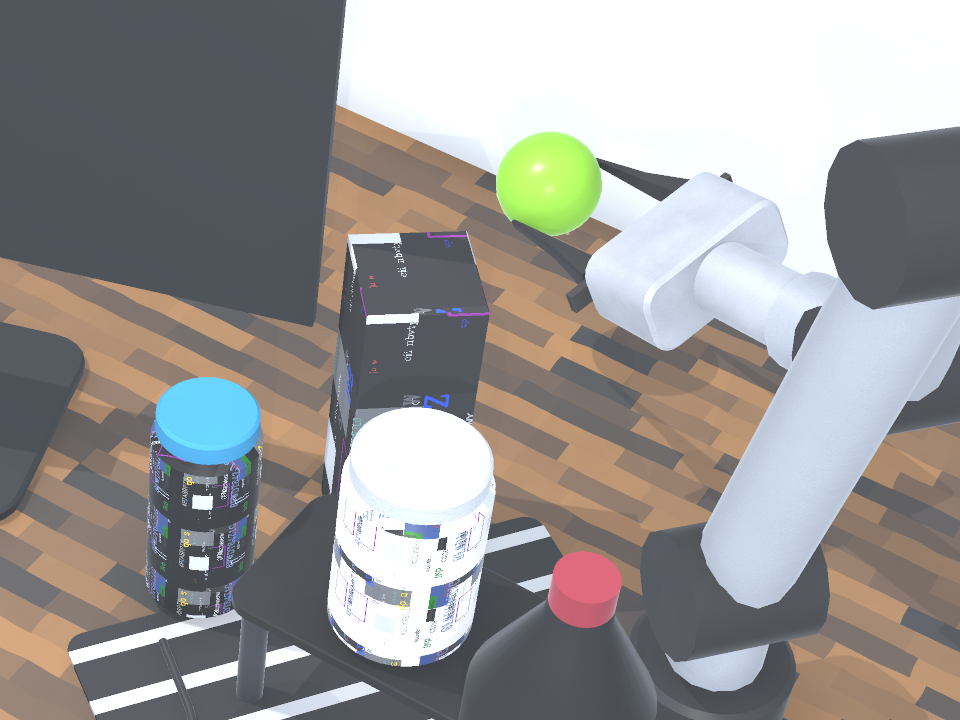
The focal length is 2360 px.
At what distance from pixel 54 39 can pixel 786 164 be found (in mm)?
543

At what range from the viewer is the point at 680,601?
1.294 meters

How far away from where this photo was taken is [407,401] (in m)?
1.331

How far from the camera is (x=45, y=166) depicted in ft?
4.350

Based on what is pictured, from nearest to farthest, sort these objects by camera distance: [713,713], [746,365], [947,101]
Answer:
[713,713], [947,101], [746,365]

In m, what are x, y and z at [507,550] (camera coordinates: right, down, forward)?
(0.017, 0.117, 1.451)

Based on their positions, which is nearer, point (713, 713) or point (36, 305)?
point (713, 713)

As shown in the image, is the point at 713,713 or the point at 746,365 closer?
the point at 713,713

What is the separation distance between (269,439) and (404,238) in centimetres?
22.5

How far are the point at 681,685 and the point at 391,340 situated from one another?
0.849 feet

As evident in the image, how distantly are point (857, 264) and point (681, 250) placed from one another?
1.047ft

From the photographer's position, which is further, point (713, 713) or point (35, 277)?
point (35, 277)

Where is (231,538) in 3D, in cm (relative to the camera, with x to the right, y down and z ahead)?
(-14.1, 10.1, 133.6)

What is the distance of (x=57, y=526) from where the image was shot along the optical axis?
1425 millimetres

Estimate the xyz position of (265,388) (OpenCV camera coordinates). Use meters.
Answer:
(-0.139, 0.019, 1.534)

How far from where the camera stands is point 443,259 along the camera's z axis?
1.323 metres

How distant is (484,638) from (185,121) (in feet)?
1.068

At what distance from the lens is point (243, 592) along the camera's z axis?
129.4 centimetres

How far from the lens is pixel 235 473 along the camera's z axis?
1301 mm

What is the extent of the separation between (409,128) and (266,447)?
346 mm

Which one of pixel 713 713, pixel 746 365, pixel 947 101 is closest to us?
pixel 713 713

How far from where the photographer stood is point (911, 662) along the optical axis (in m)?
1.427

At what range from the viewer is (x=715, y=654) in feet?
4.276
